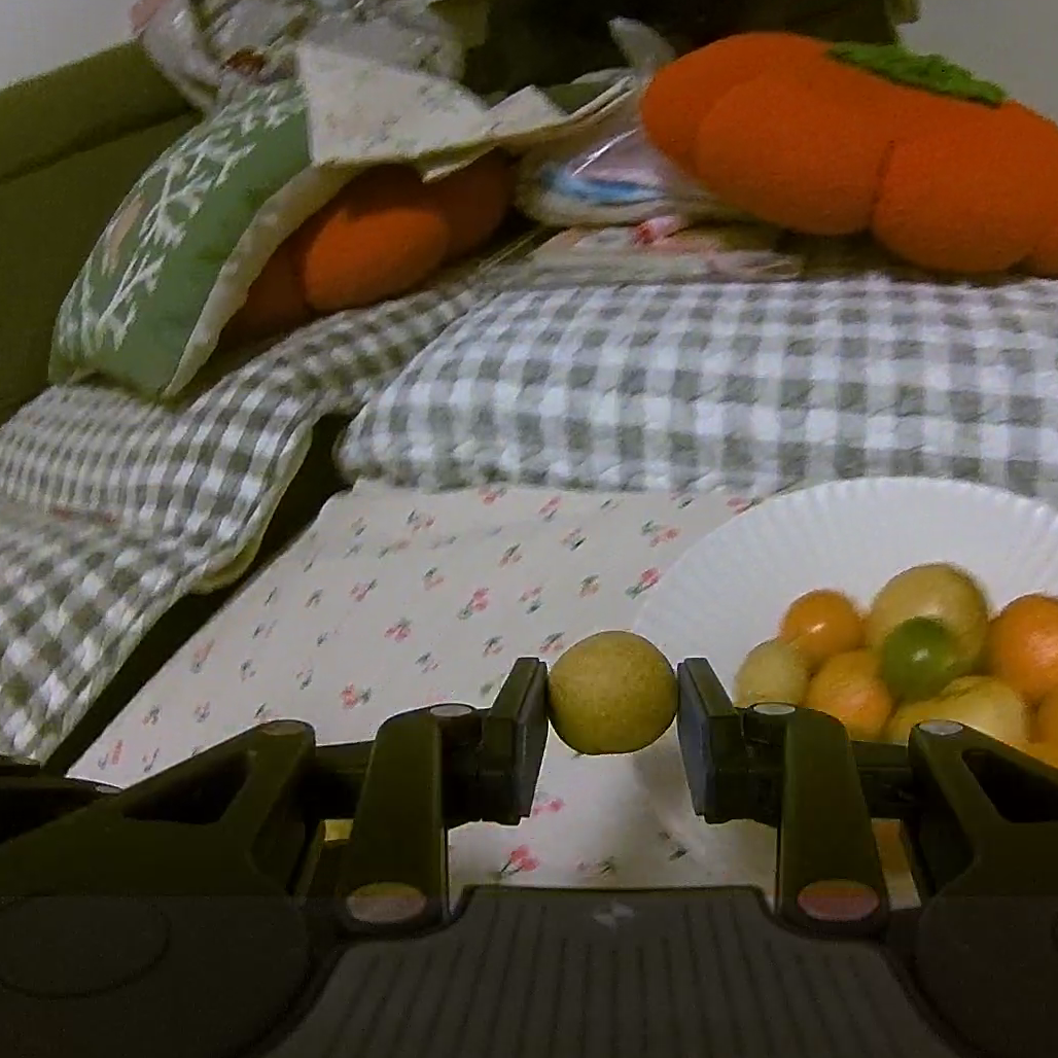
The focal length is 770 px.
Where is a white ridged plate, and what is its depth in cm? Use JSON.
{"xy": [848, 537], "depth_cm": 32.1}
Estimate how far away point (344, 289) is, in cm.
60.3
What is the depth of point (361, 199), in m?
0.589
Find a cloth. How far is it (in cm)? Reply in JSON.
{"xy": [401, 602], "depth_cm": 39.3}
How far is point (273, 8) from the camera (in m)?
0.856
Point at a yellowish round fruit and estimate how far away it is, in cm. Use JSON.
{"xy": [613, 695], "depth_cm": 13.5}
